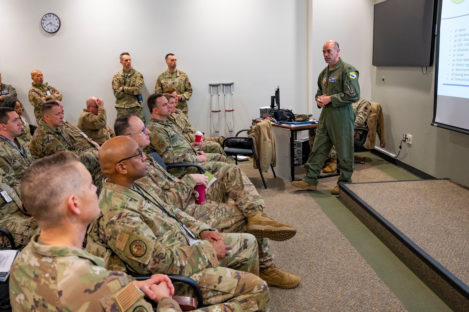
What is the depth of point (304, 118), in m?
4.586
